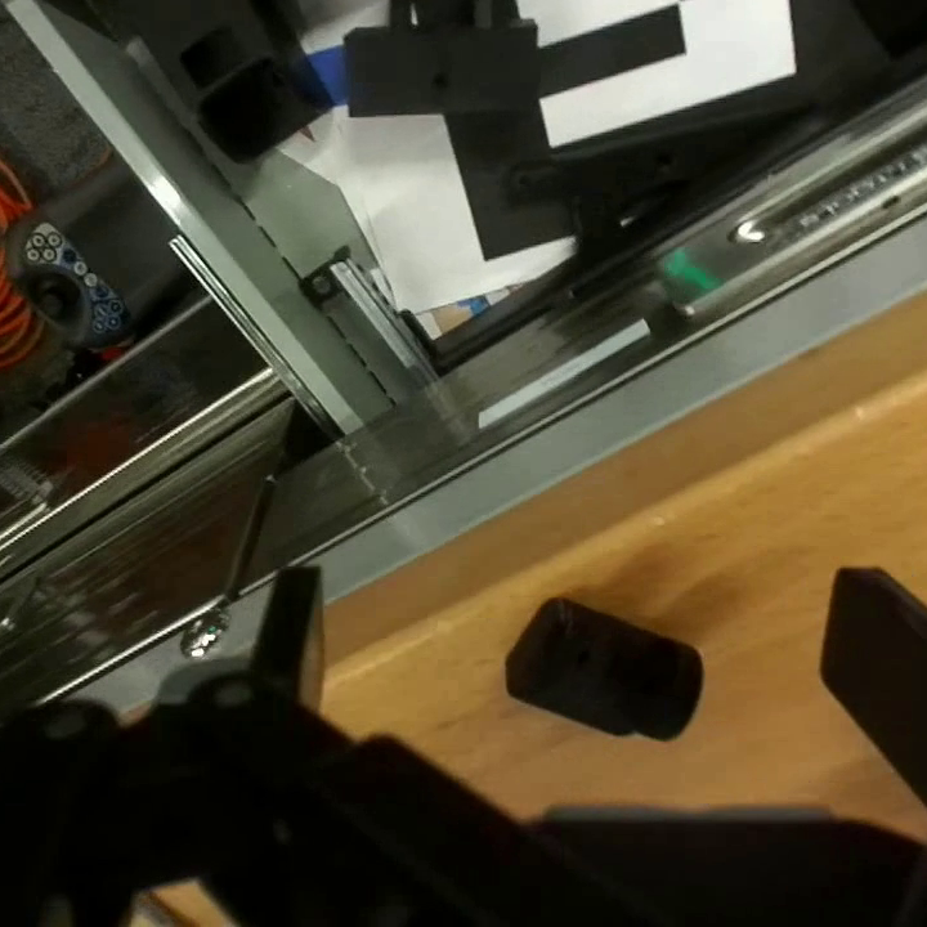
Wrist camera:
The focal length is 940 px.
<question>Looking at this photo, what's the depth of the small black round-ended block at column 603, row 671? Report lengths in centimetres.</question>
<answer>~23.3 cm</answer>
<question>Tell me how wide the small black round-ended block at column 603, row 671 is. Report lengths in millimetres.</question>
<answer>~29 mm</answer>
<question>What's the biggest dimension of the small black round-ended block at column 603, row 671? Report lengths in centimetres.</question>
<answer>~4.7 cm</answer>
